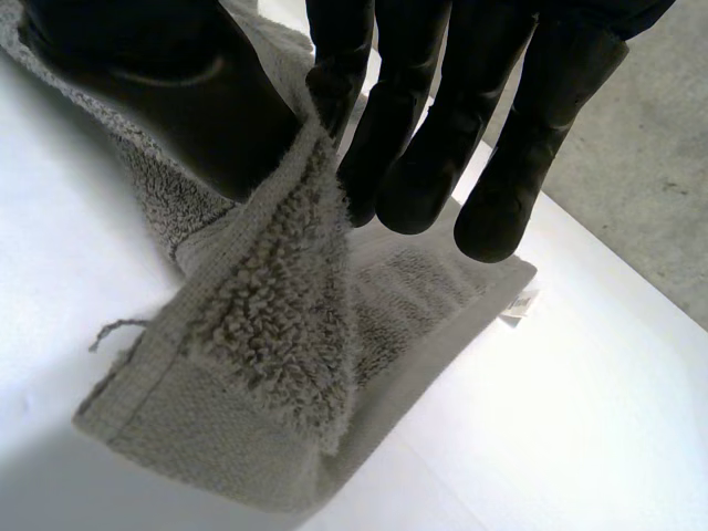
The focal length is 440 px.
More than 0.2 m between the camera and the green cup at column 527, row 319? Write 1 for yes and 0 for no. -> The camera can't see the green cup from here.
camera to the small white label at column 516, row 304 distance pls -> About 0.333 m.
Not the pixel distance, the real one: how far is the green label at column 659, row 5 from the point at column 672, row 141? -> There isn't a green label in this view.
Please tell me the depth of the point at column 677, row 383 as seen from the camera. -> 0.392 m or so.
Order the point at column 668, row 32 and the point at column 402, row 512 by distance to the camera: which is closest? -> Pretty sure it's the point at column 402, row 512.
